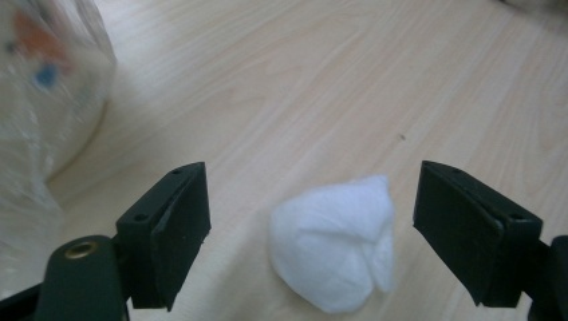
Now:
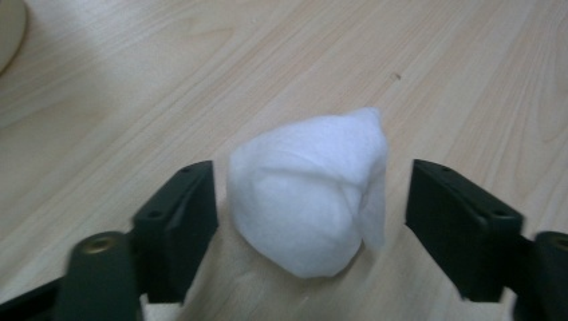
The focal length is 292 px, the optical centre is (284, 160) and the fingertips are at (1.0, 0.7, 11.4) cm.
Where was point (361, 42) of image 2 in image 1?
[370, 106]
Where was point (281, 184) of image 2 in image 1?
[313, 241]
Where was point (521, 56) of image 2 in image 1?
[509, 116]
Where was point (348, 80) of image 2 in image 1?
[361, 142]
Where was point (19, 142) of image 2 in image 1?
[104, 198]
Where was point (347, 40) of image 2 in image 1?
[359, 105]
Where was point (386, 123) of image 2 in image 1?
[393, 180]
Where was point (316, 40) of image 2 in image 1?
[334, 106]
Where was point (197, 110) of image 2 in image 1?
[239, 169]
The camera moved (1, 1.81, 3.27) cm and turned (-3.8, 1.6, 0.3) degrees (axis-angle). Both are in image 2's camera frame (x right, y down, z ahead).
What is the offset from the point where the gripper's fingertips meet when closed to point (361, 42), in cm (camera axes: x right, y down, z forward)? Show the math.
Match in image 1: (370, 106)
Lens distortion: small
Corrected for the turn = (370, 106) rotated by (3.8, -1.6, -0.3) degrees = (362, 86)
Parallax in y = 86 - 42 = 44 px
Pixels from centre = 86 - 160 = -74 px
Depth = (focal length * move down - pixels from centre * move ahead) / parallax = (292 * 1.81 - (-74) * 3.27) / 44 = (528.52 - (-241.98)) / 44 = 770.5 / 44 = 17.5 cm
Right of the camera = (x - centre x) * depth / focal length = (361 - 284) * 17.5 / 292 = 4.6 cm
Down from the camera = (y - centre y) * depth / focal length = (42 - 160) * 17.5 / 292 = -7.1 cm
From the fingertips = (right, down, depth) - fingertips = (4.6, -7.1, 17.5) - (1.0, 0.7, 11.4) = (3.6, -7.8, 6.1) cm
Between the fingers? no
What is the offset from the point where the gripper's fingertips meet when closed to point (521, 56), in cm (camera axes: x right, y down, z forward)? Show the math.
Match in image 1: (509, 116)
Lens distortion: small
Corrected for the turn = (509, 116) rotated by (3.8, -1.6, -0.3) degrees = (499, 96)
Parallax in y = 96 - 56 = 40 px
Pixels from centre = 96 - 160 = -64 px
Depth = (focal length * move down - pixels from centre * move ahead) / parallax = (292 * 1.81 - (-64) * 3.27) / 40 = (528.52 - (-209.28)) / 40 = 737.8 / 40 = 18.4 cm
Right of the camera ≈ 15.2 cm
Down from the camera ≈ -6.6 cm
From the fingertips = (right, down, depth) - fingertips = (15.2, -6.6, 18.4) - (1.0, 0.7, 11.4) = (14.2, -7.3, 7.0) cm
Between the fingers? no
